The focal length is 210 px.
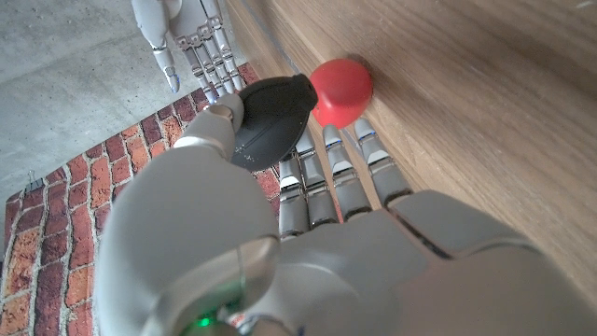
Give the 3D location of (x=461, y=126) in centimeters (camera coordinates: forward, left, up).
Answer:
(17.7, -14.3, 3.7)

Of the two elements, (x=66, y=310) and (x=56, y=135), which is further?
(x=56, y=135)

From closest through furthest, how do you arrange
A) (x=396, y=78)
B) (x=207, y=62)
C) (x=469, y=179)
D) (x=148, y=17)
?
(x=469, y=179), (x=396, y=78), (x=148, y=17), (x=207, y=62)

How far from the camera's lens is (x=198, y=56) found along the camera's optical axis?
1.182 ft

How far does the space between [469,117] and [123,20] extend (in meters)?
0.882

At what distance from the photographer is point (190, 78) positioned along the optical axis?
0.804 m

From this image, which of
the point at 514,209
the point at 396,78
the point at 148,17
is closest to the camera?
the point at 514,209

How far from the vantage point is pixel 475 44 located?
0.472 feet

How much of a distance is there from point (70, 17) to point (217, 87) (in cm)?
55.2

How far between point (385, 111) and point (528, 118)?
12.8 cm

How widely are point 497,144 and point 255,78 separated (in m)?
0.758

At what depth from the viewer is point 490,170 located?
17.2cm

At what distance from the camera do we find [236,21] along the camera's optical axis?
27.38 inches

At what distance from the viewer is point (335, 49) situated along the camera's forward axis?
0.946 feet

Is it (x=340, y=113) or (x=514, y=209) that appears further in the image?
(x=340, y=113)

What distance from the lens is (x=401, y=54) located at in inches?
7.84

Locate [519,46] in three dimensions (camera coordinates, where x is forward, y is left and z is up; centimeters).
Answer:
(12.5, -13.6, 7.1)

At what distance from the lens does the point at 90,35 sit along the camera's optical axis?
0.613 meters

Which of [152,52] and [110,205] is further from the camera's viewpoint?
[152,52]

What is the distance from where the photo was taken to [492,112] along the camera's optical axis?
0.152 m

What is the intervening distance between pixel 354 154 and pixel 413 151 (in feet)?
0.442

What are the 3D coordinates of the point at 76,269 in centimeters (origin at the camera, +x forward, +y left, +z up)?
(56.0, 58.8, -23.7)

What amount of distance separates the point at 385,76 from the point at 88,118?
1.010 metres
